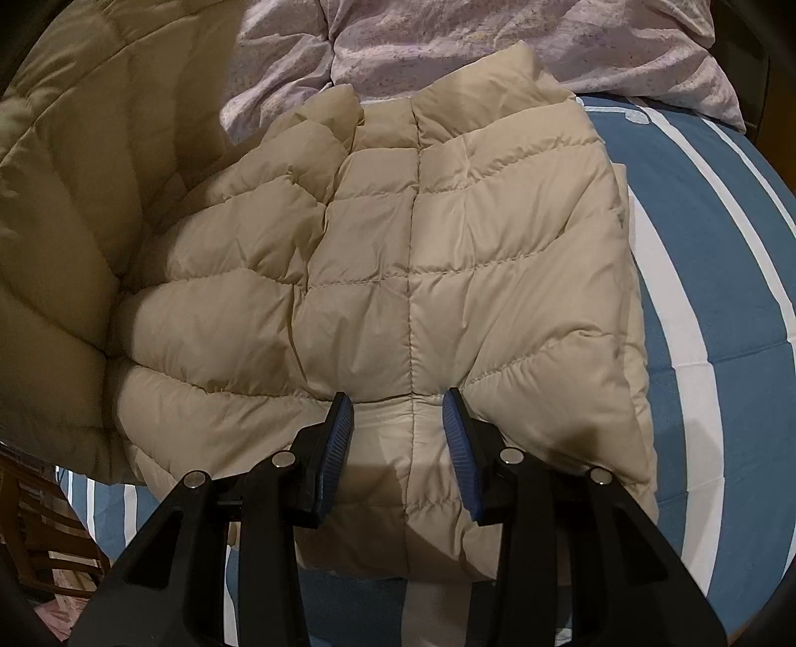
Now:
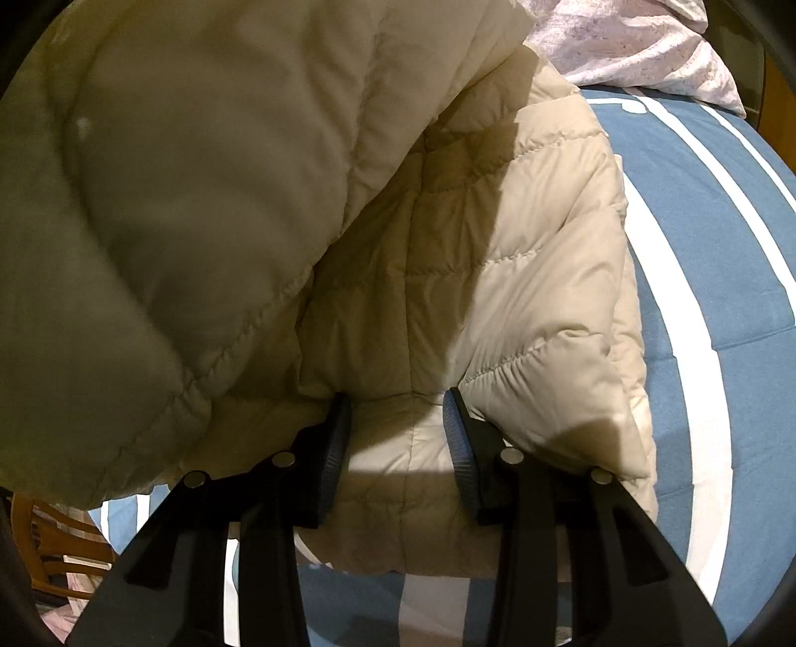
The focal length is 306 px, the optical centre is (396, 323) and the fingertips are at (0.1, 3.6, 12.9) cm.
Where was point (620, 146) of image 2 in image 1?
[623, 156]
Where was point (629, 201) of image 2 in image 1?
[631, 212]
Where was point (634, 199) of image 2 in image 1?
[636, 210]
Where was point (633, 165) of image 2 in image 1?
[636, 176]
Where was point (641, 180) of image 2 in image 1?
[643, 192]
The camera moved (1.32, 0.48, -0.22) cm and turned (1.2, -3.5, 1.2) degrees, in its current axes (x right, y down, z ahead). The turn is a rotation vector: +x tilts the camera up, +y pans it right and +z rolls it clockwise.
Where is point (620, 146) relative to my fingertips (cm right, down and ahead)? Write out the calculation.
In image 1: (623, 156)
Lens distortion: noticeable, but triangulation still works here
With the camera's turn undone = (623, 156) rotated by (-1.2, 3.5, -1.2) degrees = (647, 151)
Disparity in x = 647 - 620 = 27 px
Pixels from centre = 647 - 396 = 251 px
Depth = (focal length · move right - pixels from centre · move ahead) / disparity = (306 · 1.32 - 251 · (-0.22)) / 27 = (403.92 - (-55.22)) / 27 = 459.14 / 27 = 17.0 cm
Right of the camera ≈ 18.5 cm
Down from the camera ≈ -14.7 cm
Offset = (right, down, depth) - fingertips = (18.5, -14.7, 17.0) - (0.1, 3.6, 12.9) = (18.4, -18.3, 4.1) cm
Would the fingertips close on that exact spot? no
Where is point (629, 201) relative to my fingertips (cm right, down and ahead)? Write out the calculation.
In image 1: (631, 212)
Lens distortion: too large to triangulate
Estimated depth ≈ 13.8 cm
Right of the camera ≈ 14.4 cm
Down from the camera ≈ -7.6 cm
Offset = (right, down, depth) - fingertips = (14.4, -7.6, 13.8) - (0.1, 3.6, 12.9) = (14.3, -11.2, 0.9) cm
Would the fingertips close on that exact spot? no
